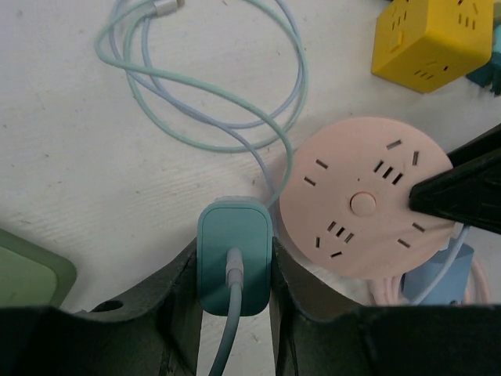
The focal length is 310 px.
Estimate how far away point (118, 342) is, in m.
0.049
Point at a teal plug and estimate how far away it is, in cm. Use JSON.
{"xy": [233, 222], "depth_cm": 11.2}
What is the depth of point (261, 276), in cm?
11.4
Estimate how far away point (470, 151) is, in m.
0.178
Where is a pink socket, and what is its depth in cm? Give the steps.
Location: (347, 215)
Edge pixels: (362, 117), (369, 278)
Size in pixels = √((369 - 362)² + (278 - 117)²) = 161 px
Physical size ≈ 9.6 cm
Depth = focal length × physical size / size in pixels = 310 × 9.6 / 161 = 18.5 cm
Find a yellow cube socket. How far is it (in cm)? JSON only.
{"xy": [430, 42], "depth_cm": 20.9}
